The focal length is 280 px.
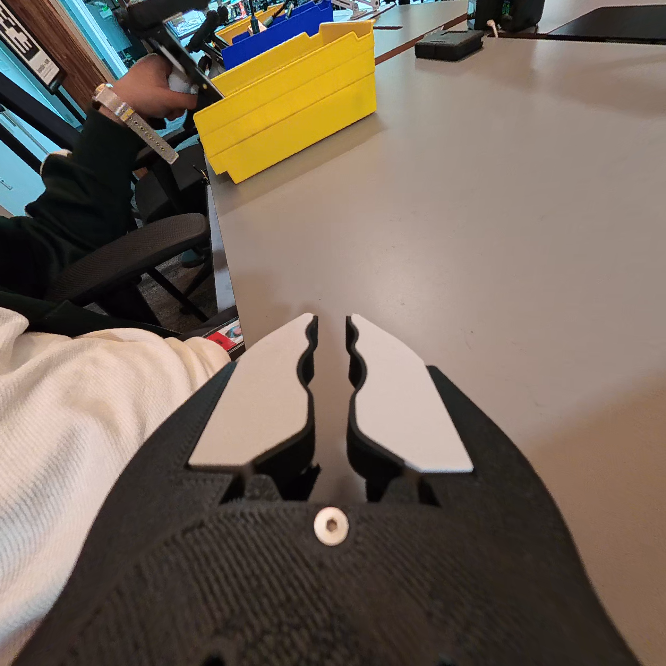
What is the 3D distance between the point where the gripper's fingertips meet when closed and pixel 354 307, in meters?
0.097

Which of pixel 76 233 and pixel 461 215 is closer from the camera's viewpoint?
pixel 461 215

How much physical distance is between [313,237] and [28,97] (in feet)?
3.718

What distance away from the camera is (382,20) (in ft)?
2.799

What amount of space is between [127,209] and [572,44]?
2.301ft

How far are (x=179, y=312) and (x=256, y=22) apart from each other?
4.062 feet

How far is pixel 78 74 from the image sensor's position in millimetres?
1232

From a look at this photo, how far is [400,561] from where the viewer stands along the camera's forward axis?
0.046 meters

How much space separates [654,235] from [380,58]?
72.3 cm

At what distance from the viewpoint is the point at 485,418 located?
77 mm

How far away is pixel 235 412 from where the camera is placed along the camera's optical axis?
0.077m

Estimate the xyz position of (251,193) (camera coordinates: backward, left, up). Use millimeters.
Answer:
(-428, 125, 214)

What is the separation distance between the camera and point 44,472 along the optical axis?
6.27 inches

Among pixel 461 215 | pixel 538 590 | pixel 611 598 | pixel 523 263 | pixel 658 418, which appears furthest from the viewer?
pixel 461 215

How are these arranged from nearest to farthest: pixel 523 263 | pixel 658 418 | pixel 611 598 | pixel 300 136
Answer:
pixel 611 598, pixel 658 418, pixel 523 263, pixel 300 136

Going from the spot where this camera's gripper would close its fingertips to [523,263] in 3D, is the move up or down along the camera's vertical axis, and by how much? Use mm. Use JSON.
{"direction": "up", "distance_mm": 47}

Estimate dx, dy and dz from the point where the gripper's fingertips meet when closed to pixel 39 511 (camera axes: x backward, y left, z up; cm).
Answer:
(-0.7, 16.0, -10.4)

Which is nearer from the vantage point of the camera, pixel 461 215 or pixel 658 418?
pixel 658 418

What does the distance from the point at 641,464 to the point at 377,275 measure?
19.7cm

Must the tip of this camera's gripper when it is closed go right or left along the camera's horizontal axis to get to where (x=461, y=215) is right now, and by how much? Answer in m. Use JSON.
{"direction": "right", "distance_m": 0.123}

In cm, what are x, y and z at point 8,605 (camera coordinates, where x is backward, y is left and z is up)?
(-13.8, 16.0, -13.5)

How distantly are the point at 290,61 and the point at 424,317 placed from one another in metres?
0.605

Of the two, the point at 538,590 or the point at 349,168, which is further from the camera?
the point at 349,168

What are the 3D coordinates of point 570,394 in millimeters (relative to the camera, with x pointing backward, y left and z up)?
(-156, -133, -34)

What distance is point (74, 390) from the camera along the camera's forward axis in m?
0.200

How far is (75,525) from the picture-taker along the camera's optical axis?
157 mm

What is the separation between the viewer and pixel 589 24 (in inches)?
16.72
